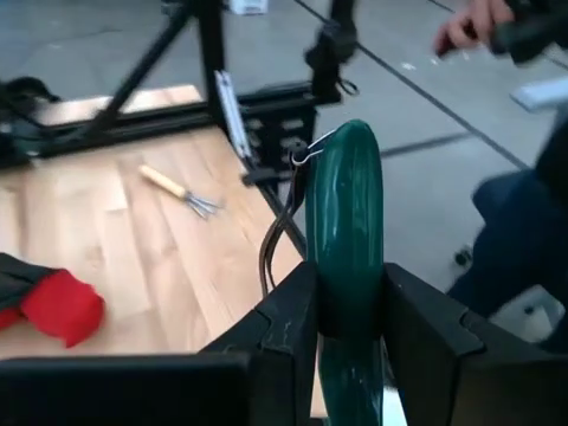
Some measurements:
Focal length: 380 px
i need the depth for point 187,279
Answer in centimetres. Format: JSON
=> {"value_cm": 50.8}
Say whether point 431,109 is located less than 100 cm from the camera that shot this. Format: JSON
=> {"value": false}
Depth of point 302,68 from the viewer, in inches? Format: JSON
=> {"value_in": 118.4}
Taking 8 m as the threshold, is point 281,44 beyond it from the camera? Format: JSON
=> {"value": false}
